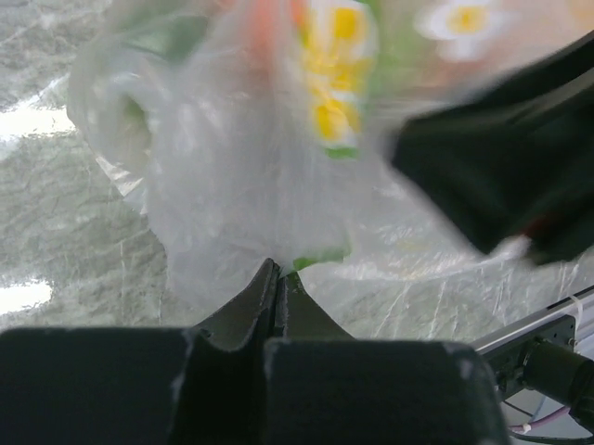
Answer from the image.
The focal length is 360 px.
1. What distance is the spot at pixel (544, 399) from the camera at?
49.8 centimeters
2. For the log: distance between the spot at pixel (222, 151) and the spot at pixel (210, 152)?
0.8 centimeters
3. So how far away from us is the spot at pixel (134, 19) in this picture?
22.0 centimeters
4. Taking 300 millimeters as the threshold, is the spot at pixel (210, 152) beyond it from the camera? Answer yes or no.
no
